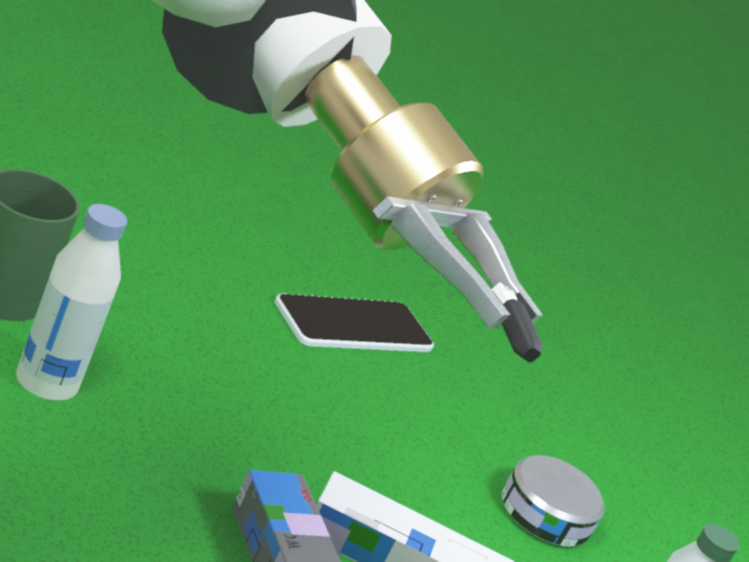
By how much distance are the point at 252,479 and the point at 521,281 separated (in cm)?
62.3

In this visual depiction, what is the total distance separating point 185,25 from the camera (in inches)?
34.21

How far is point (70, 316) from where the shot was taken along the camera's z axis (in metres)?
1.205

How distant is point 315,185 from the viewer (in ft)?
5.712

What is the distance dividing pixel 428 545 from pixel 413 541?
13mm

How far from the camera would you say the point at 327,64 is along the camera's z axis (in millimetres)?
880

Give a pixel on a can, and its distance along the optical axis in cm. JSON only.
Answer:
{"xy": [552, 501], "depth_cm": 133.8}

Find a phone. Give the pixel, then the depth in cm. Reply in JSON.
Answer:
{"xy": [353, 323], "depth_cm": 150.9}

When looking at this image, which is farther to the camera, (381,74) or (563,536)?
(381,74)

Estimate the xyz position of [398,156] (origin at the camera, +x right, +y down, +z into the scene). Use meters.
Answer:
(0.013, -0.065, 0.839)

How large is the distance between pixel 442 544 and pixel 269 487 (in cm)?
14.3

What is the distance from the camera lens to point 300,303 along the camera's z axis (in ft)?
4.927

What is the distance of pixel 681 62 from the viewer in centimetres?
267.6

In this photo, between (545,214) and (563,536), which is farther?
(545,214)

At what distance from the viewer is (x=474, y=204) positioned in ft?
6.118

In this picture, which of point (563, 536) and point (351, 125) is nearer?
point (351, 125)

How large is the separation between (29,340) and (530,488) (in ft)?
1.419

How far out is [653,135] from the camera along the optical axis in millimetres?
2315

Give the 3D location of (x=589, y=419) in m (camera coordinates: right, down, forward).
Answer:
(0.209, 0.135, 1.551)
